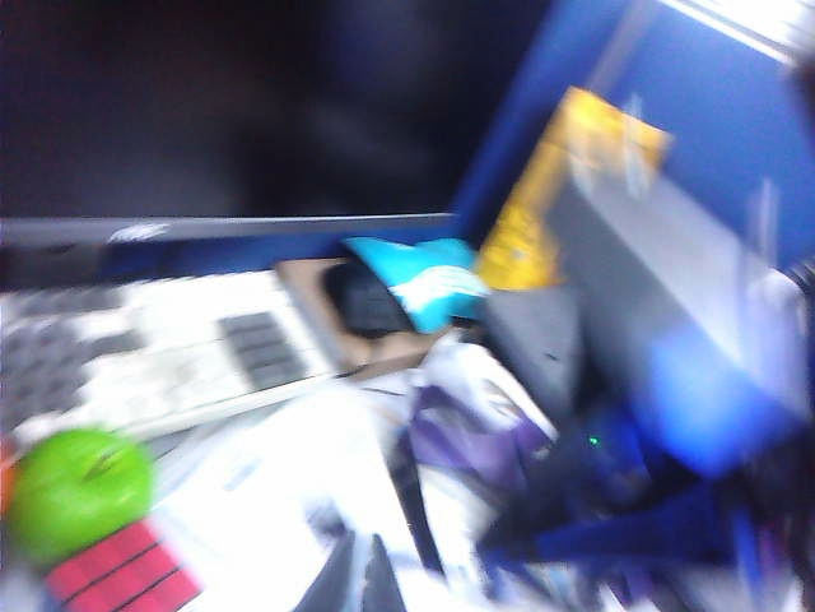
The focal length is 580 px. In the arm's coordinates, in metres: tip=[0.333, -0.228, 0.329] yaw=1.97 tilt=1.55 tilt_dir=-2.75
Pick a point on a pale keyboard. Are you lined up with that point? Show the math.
Pale keyboard: at (150, 357)
Where the gripper would land if lowered straight down: below the image
Gap right in the image ≈ -0.123 m
Gap up in the image ≈ 0.300 m
Image right, in the arm's axes = (cos(yaw), sin(yaw)) = (cos(1.97), sin(1.97)) = (-0.389, 0.921)
Image up, in the arm's axes = (-sin(yaw), cos(yaw)) = (-0.921, -0.389)
Move = gap right × image right + gap up × image up = -0.123 × (-0.389, 0.921) + 0.300 × (-0.921, -0.389) = (-0.228, -0.230) m
Goal = tip + move = (0.333, -0.228) + (-0.228, -0.230) = (0.105, -0.458) m
Length of the move = √((-0.228)² + (-0.230)²) = 0.324 m
Lined up (within 0.02 m)? 0.324 ≥ 0.02, so no
